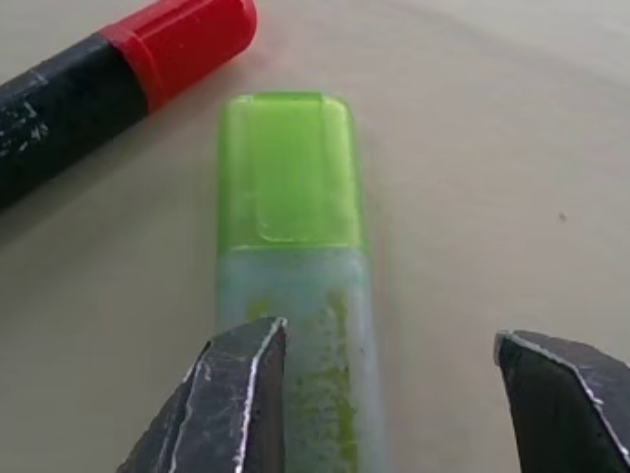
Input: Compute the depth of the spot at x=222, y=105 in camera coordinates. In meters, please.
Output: It's about 0.143 meters away.
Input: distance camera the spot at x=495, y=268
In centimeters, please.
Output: 13.2 centimeters, roughly.
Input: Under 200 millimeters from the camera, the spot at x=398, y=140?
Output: yes
